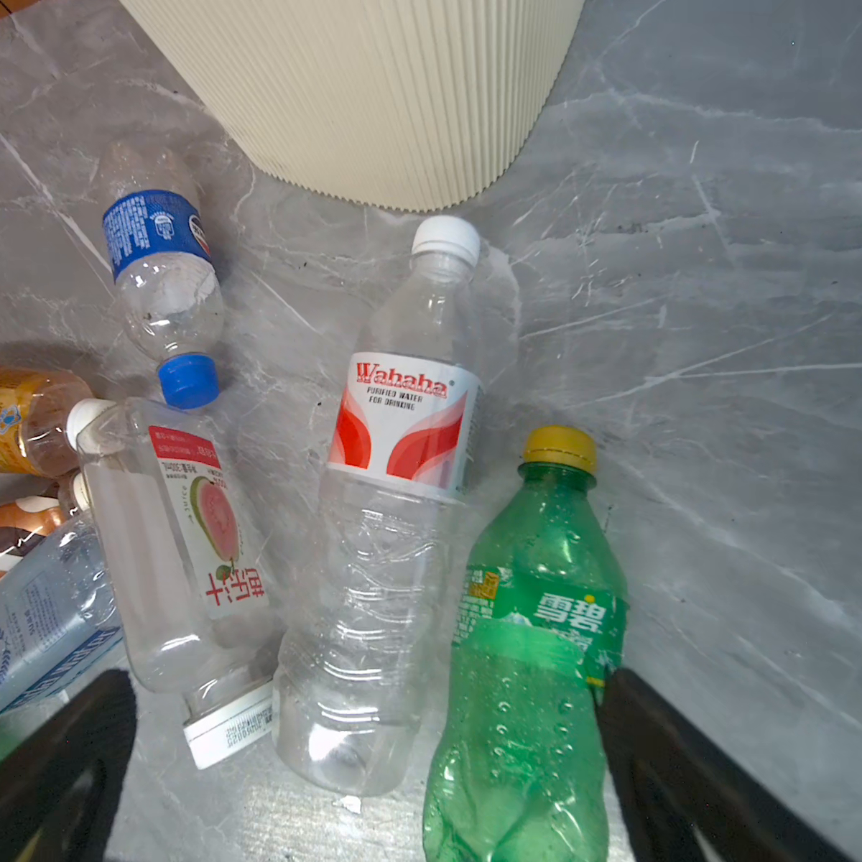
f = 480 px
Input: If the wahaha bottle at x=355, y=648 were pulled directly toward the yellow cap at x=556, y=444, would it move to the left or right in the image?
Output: right
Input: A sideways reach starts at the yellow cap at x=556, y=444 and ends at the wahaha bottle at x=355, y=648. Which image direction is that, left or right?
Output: left
